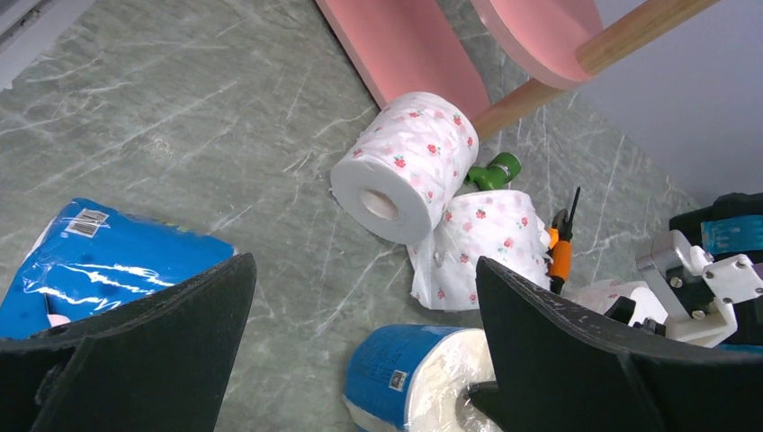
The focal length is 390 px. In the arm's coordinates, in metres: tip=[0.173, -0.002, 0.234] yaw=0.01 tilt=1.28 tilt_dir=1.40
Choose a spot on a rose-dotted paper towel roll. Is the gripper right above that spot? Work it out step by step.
Rose-dotted paper towel roll: at (399, 175)
Where the gripper would land: (236, 313)
Gap right in the image ≈ 0.095 m
Gap up in the image ≈ 0.111 m
Image right, in the arm's axes = (cos(yaw), sin(yaw)) = (cos(0.01), sin(0.01)) = (1.000, 0.010)
Image up, in the arm's axes = (-sin(yaw), cos(yaw)) = (-0.010, 1.000)
Move = gap right × image right + gap up × image up = 0.095 × (1.000, 0.010) + 0.111 × (-0.010, 1.000) = (0.094, 0.112) m
New position = tip + move = (0.173, -0.002) + (0.094, 0.112) = (0.267, 0.110) m
Distance to move = √(0.094² + 0.112²) = 0.146 m
Lined up (within 0.02 m)? 0.146 ≥ 0.02, so no
